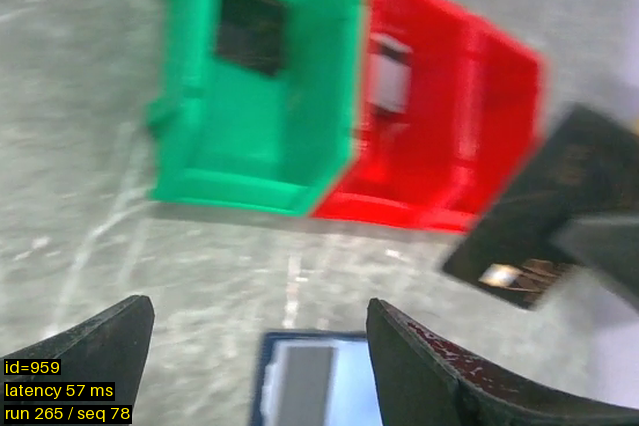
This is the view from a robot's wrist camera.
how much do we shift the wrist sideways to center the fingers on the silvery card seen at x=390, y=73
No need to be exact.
Right 0.10 m

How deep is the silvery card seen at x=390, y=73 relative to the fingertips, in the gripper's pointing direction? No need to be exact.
~0.30 m

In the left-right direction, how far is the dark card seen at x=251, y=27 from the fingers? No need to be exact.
Left 0.02 m

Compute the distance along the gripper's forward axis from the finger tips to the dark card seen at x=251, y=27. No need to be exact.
~0.26 m

